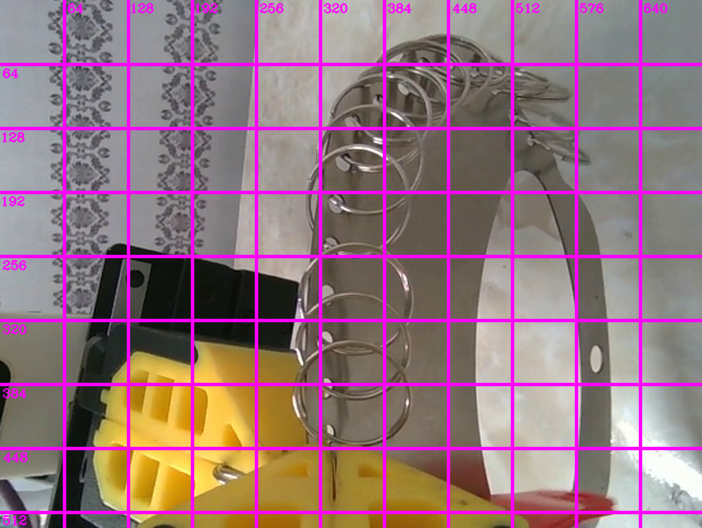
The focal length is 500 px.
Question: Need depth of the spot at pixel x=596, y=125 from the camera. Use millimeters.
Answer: 202

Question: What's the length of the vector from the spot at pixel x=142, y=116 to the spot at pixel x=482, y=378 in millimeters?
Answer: 598

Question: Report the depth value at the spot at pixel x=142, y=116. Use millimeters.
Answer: 669

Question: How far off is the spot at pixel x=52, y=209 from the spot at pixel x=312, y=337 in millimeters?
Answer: 678

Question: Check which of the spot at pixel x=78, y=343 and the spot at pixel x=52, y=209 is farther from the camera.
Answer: spot at pixel x=52, y=209

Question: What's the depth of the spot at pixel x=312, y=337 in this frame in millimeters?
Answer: 106

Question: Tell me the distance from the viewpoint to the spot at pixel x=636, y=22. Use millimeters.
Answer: 189

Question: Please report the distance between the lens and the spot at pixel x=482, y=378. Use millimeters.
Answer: 256

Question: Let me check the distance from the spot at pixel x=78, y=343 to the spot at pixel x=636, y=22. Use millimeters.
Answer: 229

